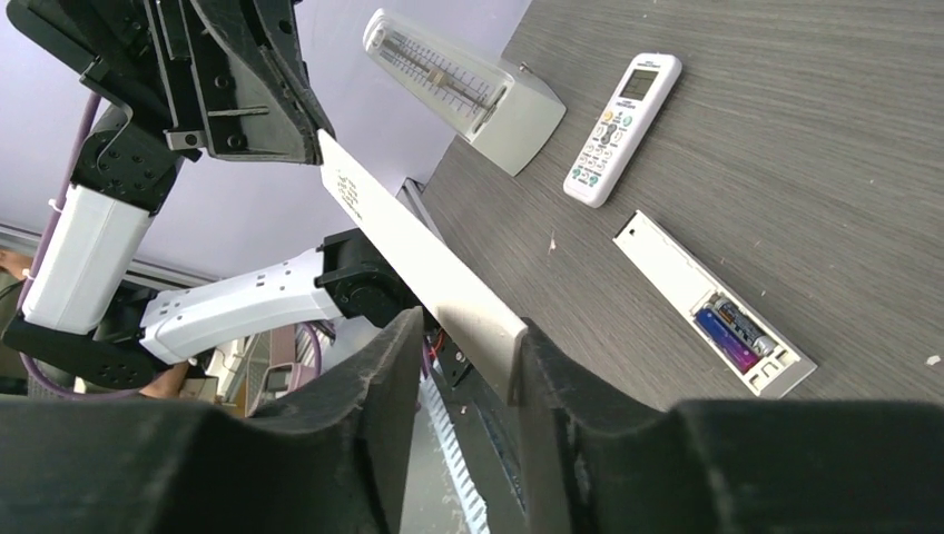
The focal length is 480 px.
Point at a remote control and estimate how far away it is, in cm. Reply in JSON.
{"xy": [654, 71], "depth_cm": 38.0}
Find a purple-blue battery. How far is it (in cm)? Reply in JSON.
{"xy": [741, 356], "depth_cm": 25.7}
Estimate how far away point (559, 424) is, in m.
0.07
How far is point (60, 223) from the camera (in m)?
0.37
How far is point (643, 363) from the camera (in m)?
0.33
